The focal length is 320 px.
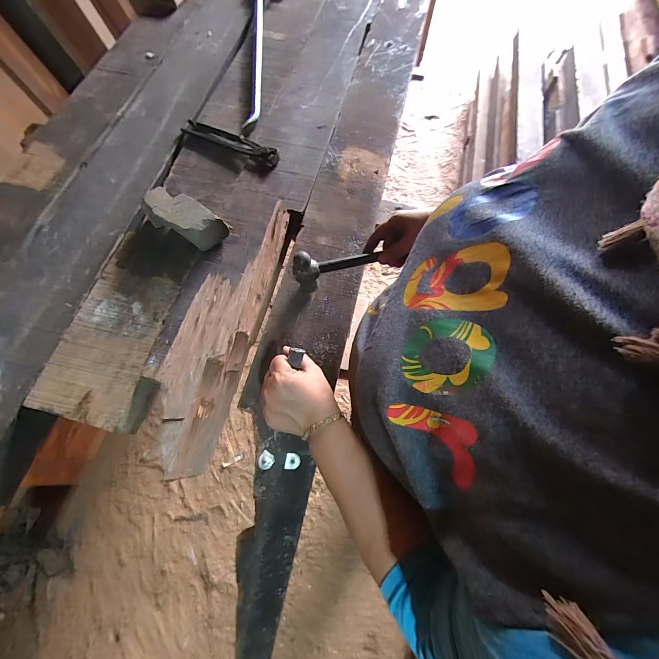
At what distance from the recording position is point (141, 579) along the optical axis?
3.422 ft

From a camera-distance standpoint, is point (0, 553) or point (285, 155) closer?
point (285, 155)

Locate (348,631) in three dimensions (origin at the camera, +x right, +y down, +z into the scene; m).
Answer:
(0.059, 0.938, 0.983)

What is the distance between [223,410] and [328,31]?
0.977 m

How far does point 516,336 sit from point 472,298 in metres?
0.047

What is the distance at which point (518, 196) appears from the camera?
228 mm

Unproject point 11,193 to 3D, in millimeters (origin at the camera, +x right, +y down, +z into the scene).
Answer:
(-602, -258, 600)

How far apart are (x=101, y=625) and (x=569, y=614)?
1.456m

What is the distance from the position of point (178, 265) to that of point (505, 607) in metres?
0.568

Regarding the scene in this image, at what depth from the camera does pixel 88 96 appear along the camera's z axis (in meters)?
0.701

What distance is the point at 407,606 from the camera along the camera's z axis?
271 millimetres

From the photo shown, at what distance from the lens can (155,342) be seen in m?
0.483

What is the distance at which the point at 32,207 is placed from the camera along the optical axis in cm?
59.1

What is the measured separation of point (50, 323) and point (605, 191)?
68.5 cm

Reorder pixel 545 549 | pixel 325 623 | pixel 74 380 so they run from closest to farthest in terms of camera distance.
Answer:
1. pixel 545 549
2. pixel 74 380
3. pixel 325 623

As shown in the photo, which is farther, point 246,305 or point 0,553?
point 0,553

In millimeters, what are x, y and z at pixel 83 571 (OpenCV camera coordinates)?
(-814, 803, 1048)

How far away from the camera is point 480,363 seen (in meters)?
0.179

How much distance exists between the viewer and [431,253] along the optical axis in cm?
26.5

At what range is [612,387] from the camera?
12.8 cm

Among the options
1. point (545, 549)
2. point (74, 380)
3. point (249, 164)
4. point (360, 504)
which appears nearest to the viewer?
point (545, 549)

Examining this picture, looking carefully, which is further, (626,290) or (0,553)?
(0,553)

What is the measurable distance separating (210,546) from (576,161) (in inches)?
52.68
